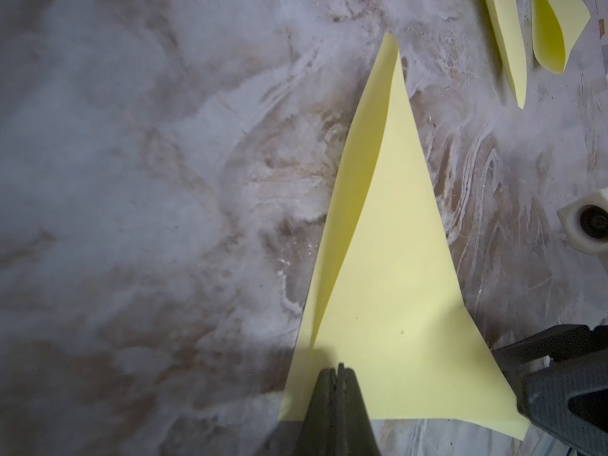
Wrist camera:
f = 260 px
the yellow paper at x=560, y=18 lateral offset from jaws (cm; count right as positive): 20.3
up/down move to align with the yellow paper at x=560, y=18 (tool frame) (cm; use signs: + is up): 14.7
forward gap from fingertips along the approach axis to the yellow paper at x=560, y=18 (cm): 22.8
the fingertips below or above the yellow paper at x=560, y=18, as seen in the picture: below
